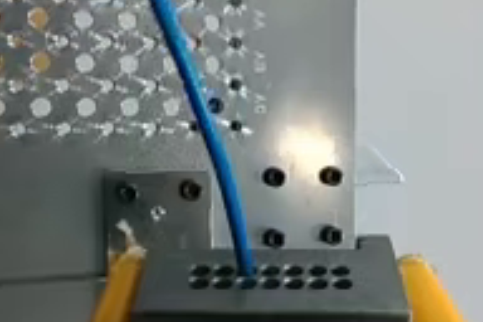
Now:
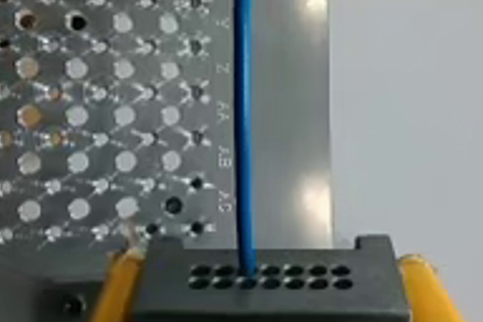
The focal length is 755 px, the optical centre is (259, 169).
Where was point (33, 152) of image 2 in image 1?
[44, 52]
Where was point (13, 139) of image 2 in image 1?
[23, 40]
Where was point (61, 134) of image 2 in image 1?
[69, 36]
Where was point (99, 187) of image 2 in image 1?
[105, 86]
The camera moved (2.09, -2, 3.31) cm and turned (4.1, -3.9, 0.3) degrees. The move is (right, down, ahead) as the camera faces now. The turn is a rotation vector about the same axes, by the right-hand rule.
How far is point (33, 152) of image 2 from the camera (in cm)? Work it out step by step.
In image 1: (44, 52)
Lens distortion: small
Without the rotation = (44, 52) rotated by (-4.1, 3.9, -0.3) degrees = (100, 109)
Parallax in x = 100 - 33 = 67 px
Pixels from centre = 100 - 259 = -159 px
Depth = (focal length * move right - pixels from centre * move ahead) / parallax = (755 * 2.09 - (-159) * 3.31) / 67 = (1577.95 - (-526.29)) / 67 = 2104.24 / 67 = 31.4 cm
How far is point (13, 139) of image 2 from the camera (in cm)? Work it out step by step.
In image 1: (23, 40)
Lens distortion: small
Without the rotation = (23, 40) rotated by (-4.1, 3.9, -0.3) degrees = (80, 98)
Parallax in x = 80 - 13 = 67 px
Pixels from centre = 80 - 259 = -179 px
Depth = (focal length * move right - pixels from centre * move ahead) / parallax = (755 * 2.09 - (-179) * 3.31) / 67 = (1577.95 - (-592.49)) / 67 = 2170.44 / 67 = 32.4 cm
